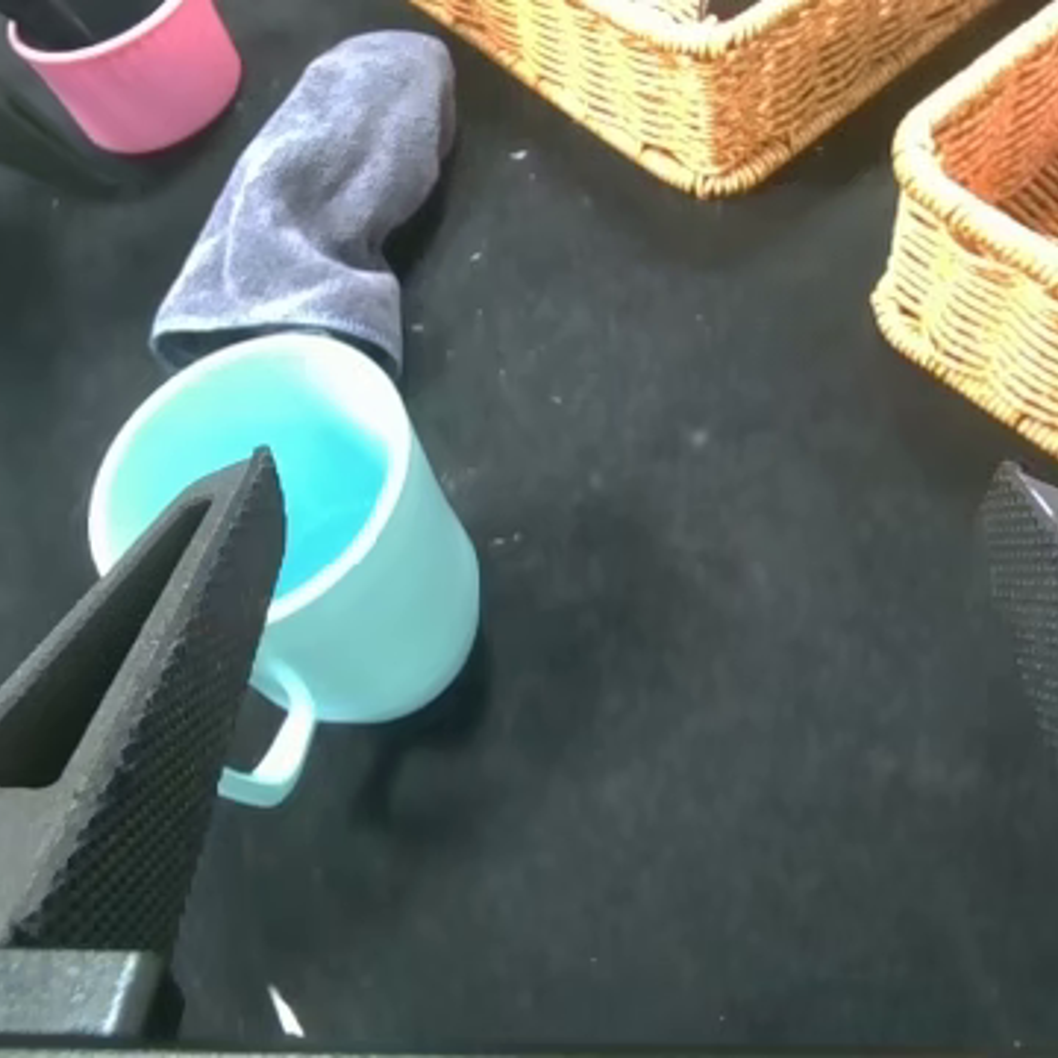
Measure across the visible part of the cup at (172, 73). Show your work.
Actual size ≈ 8.1 cm
Edges: (53, 92), (239, 64)
Size in pixels = √((239 − 53)² + (92 − 64)²) = 188 px
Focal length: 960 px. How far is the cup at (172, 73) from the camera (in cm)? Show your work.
Depth = focal length × actual size ÷ size in pixels = 960 × 8.1 ÷ 188 = 41.4 cm
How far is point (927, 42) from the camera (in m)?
0.367
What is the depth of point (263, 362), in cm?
24.2
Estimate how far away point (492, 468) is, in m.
0.324
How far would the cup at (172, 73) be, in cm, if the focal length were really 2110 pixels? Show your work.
Depth = focal length × actual size ÷ size in pixels = 2110 × 8.1 ÷ 188 = 90.9 cm
